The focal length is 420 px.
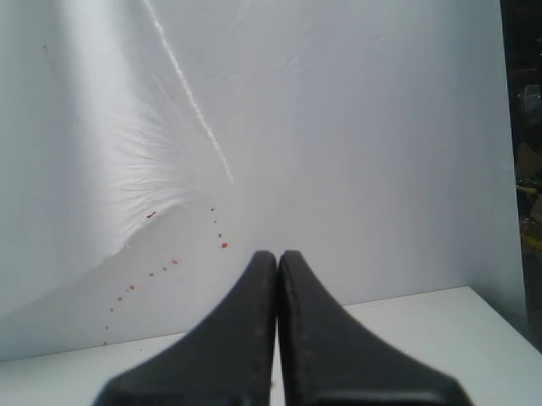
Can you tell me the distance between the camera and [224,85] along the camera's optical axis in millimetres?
619

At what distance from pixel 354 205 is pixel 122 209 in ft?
1.162

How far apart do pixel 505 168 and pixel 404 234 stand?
0.181 m

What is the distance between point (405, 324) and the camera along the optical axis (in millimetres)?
626

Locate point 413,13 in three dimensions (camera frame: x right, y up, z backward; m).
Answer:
(0.203, 0.244, -0.597)

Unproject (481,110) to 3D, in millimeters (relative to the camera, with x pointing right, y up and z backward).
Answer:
(315, 112, -628)

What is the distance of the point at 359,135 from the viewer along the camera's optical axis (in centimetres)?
63.7

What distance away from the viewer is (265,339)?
0.236ft

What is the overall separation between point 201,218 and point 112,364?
0.863ft

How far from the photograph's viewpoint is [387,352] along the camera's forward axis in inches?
2.64

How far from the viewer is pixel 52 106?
22.39 inches

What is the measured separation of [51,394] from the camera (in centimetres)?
59.9

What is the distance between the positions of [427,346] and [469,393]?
0.330ft

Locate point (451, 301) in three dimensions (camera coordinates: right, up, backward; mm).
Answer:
(288, -185, -668)

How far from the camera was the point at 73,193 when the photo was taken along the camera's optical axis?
1.959 feet

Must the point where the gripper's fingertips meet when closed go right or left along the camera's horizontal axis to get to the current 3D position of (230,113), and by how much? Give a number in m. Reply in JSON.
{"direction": "left", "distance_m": 0.061}

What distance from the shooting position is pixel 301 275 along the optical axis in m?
0.101

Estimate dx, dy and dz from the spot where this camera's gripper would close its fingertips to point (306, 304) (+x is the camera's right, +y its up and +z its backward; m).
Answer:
(0.006, 0.009, 0.035)

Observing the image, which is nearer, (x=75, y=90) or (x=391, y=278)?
(x=75, y=90)

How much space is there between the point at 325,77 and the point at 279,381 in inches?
16.70

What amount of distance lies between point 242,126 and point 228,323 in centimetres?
56.8

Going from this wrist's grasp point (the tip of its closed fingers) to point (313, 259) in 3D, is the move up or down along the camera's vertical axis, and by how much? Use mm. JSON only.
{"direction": "down", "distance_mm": 88}

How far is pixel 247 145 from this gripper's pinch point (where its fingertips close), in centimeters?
53.0

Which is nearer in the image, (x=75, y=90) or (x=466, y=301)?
(x=75, y=90)
